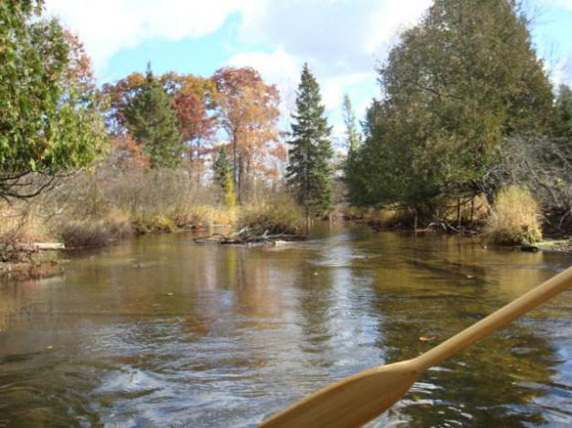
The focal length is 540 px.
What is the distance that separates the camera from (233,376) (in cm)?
511

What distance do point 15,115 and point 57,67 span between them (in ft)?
7.36

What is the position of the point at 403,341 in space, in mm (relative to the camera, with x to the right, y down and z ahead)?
(1332, 1441, 6160)

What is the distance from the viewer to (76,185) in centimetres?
1862

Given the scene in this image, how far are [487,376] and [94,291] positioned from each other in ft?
23.7

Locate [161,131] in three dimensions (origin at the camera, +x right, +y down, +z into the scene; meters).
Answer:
(-9.16, -6.09, 40.16)

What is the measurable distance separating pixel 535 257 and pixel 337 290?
635cm

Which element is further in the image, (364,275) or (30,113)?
(364,275)

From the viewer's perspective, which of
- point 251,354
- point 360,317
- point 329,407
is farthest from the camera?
point 360,317

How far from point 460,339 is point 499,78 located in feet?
71.7

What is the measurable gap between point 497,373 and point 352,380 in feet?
8.97

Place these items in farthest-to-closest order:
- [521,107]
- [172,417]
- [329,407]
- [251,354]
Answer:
1. [521,107]
2. [251,354]
3. [172,417]
4. [329,407]

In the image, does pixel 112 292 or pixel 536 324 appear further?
pixel 112 292

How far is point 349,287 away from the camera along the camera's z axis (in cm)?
991

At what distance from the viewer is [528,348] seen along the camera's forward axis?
573 cm

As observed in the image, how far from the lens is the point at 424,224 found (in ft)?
87.8

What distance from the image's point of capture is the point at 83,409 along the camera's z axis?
14.5ft

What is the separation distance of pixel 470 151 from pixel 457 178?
125 cm

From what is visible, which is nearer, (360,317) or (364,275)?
(360,317)

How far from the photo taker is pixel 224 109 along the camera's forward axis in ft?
139

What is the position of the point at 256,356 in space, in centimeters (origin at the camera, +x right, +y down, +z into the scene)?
(-31, 151, 575)

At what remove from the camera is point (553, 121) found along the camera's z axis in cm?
2230

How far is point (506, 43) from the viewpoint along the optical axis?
73.2ft
